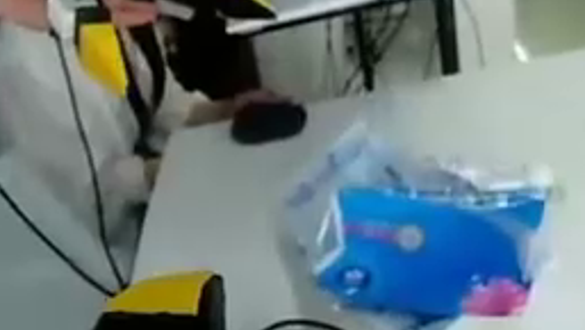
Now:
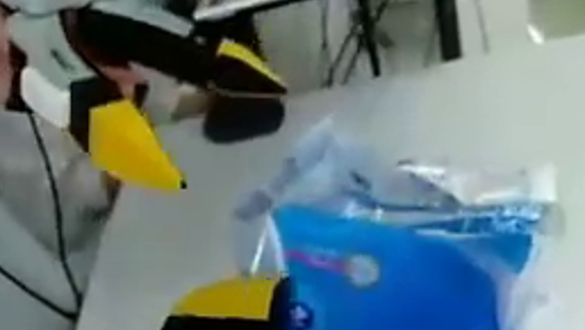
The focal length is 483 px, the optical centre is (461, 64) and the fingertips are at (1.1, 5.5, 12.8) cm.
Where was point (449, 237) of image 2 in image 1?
[477, 210]
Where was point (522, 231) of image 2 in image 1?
[536, 201]
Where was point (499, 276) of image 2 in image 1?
[519, 235]
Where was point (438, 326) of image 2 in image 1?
[473, 274]
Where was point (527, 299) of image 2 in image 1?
[541, 253]
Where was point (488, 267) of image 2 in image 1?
[509, 229]
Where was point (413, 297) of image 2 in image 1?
[451, 255]
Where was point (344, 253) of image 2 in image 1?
[395, 225]
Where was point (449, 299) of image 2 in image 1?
[480, 255]
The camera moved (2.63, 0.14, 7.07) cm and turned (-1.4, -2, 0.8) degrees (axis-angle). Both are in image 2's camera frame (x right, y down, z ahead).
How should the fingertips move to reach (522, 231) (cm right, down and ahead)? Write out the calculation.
In image 1: (536, 201)
Lens distortion: small
Corrected for the turn = (536, 201) rotated by (1.4, 2, -0.8) degrees = (555, 188)
Parallax in y = 188 - 231 = -43 px
Pixels from centre = 188 - 64 = 124 px
Depth = (focal length * move down - pixels from centre * move ahead) / parallax = (483 * 0.14 - 124 * 7.07) / (-43) = (67.62 - 876.68) / (-43) = -809.06 / (-43) = 18.8 cm
Right of the camera: about 2.5 cm
Down from the camera: about 6.8 cm
From the fingertips = (right, down, depth) - fingertips = (2.5, 6.8, 18.8) - (1.1, 5.5, 12.8) = (1.4, 1.3, 6.0) cm
Between the fingers? no
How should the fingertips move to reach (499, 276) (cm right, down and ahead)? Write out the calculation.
In image 1: (519, 235)
Lens distortion: too large to triangulate
Estimated depth: about 17.5 cm
Right of the camera: about 1.5 cm
Down from the camera: about 8.3 cm
From the fingertips = (right, down, depth) - fingertips = (1.5, 8.3, 17.5) - (1.1, 5.5, 12.8) = (0.4, 2.8, 4.7) cm
Between the fingers? no
